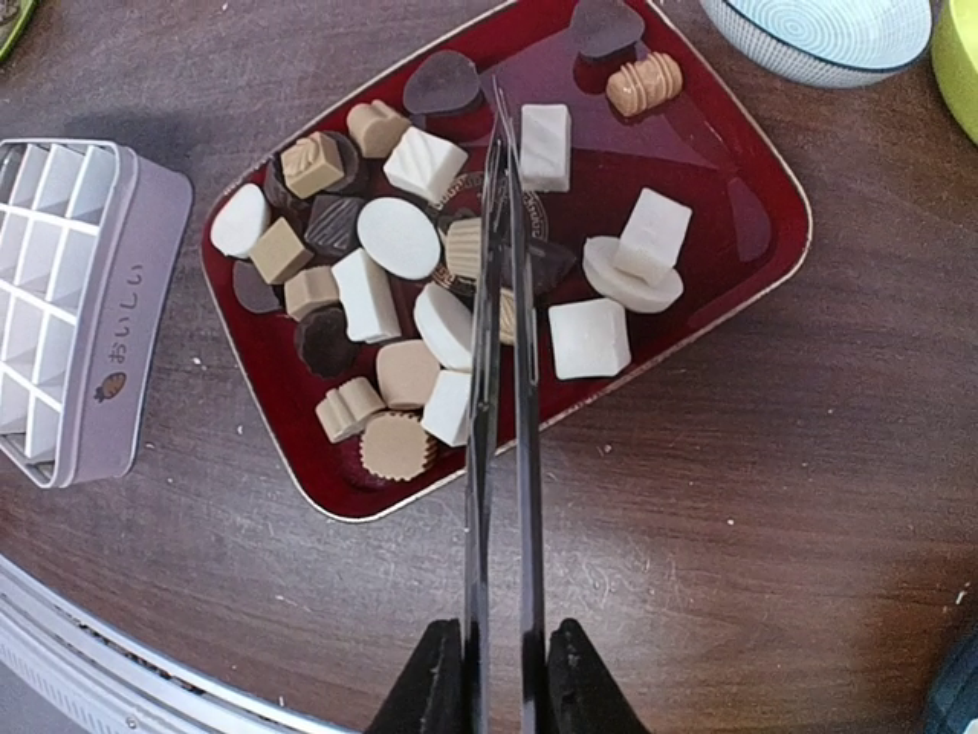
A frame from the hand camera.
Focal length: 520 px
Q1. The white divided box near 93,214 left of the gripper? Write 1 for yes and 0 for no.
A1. 1

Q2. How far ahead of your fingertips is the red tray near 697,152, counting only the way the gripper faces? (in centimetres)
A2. 15.4 centimetres

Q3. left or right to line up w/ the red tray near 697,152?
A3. right

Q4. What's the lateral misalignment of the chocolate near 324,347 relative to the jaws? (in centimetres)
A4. 7.1 centimetres to the left

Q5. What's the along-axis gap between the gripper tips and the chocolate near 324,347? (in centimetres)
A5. 12.4 centimetres

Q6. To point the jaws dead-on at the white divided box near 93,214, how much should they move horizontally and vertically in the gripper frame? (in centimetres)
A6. 22.0 centimetres to the left and 7.5 centimetres up

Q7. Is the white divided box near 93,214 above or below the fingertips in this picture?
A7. above

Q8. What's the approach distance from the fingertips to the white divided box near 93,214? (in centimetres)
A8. 16.5 centimetres

